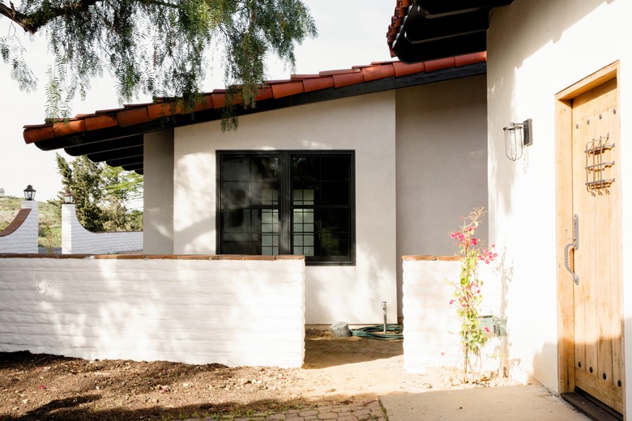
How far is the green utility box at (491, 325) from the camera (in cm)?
487.5
